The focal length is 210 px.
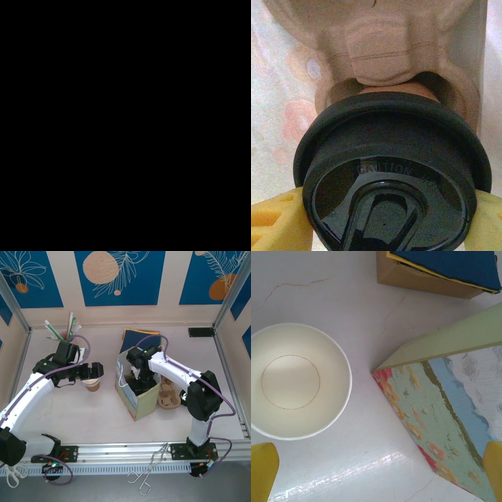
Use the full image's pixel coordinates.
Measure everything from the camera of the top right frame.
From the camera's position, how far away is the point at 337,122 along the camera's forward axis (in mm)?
80

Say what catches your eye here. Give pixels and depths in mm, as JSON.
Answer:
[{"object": "coffee", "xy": [393, 172], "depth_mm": 70}, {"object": "pulp carrier", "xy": [382, 58], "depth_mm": 109}]

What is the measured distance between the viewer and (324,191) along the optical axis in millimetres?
76

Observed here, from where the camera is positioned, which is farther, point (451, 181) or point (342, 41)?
point (342, 41)

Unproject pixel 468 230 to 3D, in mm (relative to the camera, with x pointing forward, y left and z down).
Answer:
(83, -39, 44)

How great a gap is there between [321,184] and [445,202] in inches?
1.80

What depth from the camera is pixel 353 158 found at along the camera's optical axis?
67mm

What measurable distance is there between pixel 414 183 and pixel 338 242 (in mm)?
44

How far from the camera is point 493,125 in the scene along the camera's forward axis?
0.546 ft

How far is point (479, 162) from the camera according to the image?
0.08 m

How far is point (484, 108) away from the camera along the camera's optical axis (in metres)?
0.16

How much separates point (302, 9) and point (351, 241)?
11.5cm

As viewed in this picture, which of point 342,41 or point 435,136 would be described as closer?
point 435,136

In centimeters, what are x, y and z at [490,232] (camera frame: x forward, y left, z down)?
(6.7, -3.9, 3.6)

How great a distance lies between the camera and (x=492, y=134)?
0.17 metres

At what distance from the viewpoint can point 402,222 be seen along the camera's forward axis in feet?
0.26
